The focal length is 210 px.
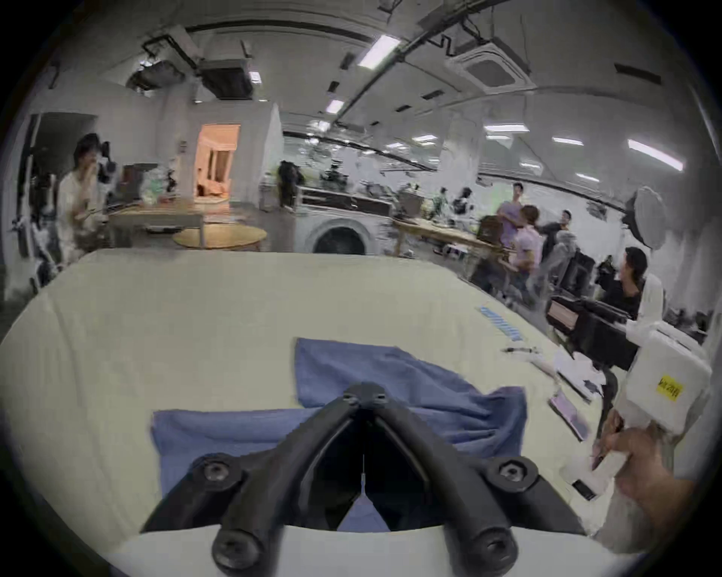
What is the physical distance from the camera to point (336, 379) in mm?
342

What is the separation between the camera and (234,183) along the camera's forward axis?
457.1 cm

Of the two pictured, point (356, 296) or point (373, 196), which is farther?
point (373, 196)

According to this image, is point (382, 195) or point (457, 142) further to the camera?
point (457, 142)

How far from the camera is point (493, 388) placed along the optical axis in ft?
1.24

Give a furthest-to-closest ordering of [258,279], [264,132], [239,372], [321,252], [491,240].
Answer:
[264,132]
[491,240]
[321,252]
[258,279]
[239,372]

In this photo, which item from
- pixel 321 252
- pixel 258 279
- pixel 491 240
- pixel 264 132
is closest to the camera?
pixel 258 279

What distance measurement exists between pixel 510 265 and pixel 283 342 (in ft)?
6.70

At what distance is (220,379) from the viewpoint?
27.9cm

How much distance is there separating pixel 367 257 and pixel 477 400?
2.772 feet

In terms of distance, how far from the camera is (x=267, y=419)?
0.25 m

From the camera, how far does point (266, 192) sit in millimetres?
5139

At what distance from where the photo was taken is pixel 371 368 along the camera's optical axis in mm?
379

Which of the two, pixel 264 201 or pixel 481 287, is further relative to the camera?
pixel 264 201

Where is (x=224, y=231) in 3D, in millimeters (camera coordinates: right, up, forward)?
(-1102, 465, 1463)

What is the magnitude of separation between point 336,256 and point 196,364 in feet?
2.54

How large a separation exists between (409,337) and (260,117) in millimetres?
6345

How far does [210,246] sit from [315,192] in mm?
756

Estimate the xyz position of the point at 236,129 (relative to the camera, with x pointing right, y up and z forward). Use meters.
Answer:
(-3.311, 4.266, 3.994)

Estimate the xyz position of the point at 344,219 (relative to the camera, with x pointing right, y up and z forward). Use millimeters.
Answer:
(-99, 414, 1232)

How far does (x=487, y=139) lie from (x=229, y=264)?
815.2 cm

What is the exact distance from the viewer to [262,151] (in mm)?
4457

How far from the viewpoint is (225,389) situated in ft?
0.87
